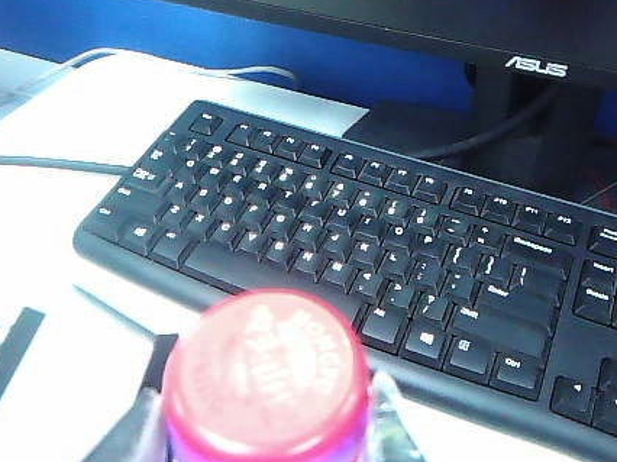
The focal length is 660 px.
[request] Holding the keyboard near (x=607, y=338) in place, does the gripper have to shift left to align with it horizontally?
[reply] nope
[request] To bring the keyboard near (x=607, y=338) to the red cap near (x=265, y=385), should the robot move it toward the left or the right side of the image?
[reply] left
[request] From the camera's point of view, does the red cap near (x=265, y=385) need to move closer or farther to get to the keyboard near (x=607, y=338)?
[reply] farther
